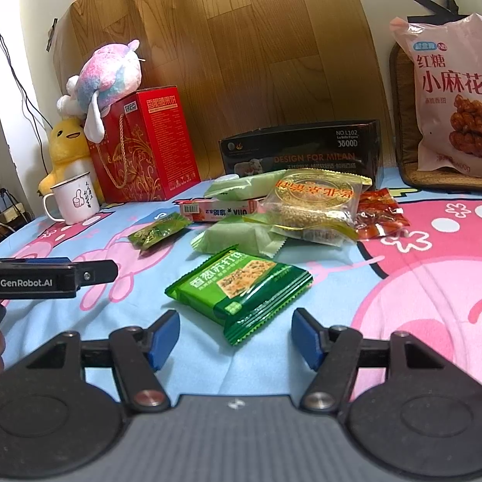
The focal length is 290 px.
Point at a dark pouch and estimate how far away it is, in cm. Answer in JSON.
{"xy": [159, 231], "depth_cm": 30.9}
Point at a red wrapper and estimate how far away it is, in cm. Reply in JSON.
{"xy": [380, 217], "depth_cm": 22.5}
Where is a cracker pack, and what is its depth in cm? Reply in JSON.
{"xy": [241, 289], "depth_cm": 17.3}
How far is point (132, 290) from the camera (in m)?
0.239
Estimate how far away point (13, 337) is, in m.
0.210
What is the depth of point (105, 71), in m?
0.406
